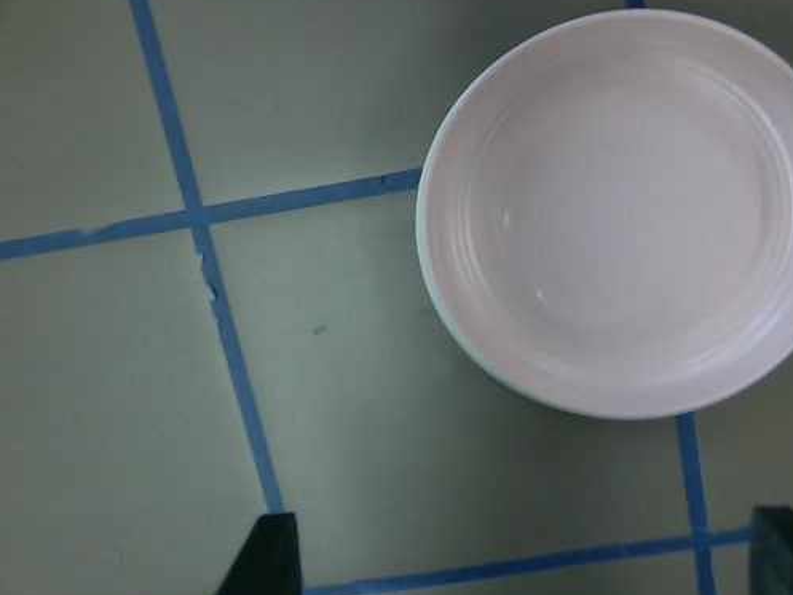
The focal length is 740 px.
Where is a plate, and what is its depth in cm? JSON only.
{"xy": [634, 209], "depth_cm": 38.2}
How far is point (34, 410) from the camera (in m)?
0.428
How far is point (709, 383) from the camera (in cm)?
38.6
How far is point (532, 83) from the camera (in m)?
0.359
